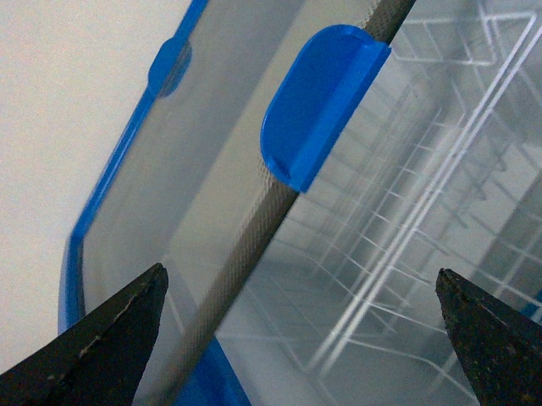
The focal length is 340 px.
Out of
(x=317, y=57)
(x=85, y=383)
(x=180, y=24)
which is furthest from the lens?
(x=180, y=24)

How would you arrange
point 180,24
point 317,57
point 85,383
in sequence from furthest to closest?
point 180,24 > point 317,57 > point 85,383

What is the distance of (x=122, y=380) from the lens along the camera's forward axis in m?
0.076

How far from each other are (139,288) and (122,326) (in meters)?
0.011

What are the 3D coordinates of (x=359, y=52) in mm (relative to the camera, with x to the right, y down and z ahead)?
(46, -81, 175)

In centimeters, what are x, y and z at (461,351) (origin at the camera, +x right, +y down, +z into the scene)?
(4.9, 3.7, 8.6)

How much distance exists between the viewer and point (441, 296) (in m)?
0.096

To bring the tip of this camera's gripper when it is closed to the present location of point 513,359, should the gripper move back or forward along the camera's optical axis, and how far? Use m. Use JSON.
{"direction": "back", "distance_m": 0.031}

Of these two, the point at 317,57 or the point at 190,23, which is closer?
the point at 317,57

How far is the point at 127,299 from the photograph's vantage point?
0.256 ft

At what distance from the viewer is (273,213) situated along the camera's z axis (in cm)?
18.6

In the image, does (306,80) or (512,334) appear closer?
(512,334)

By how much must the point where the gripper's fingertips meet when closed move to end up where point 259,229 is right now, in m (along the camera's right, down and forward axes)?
(-0.015, -0.009, 0.085)

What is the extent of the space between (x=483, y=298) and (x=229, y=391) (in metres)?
0.218

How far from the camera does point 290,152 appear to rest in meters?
0.179

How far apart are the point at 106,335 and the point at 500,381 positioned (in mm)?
85

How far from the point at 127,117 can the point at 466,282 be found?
18.50 inches

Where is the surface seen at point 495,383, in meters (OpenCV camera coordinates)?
(0.051, 0.040, 0.075)

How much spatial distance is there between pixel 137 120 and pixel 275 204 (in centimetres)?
35.5

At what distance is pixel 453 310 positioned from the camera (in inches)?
3.51

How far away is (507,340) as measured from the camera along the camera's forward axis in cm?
7.2

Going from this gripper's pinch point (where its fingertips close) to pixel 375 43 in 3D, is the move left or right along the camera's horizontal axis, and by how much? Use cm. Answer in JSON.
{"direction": "right", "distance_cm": 4.6}

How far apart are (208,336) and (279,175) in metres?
0.097

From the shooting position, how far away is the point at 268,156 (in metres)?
0.176

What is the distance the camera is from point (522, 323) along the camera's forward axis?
7.3 centimetres

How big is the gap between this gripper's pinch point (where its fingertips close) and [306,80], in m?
0.110

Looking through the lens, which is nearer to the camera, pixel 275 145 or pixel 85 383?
pixel 85 383
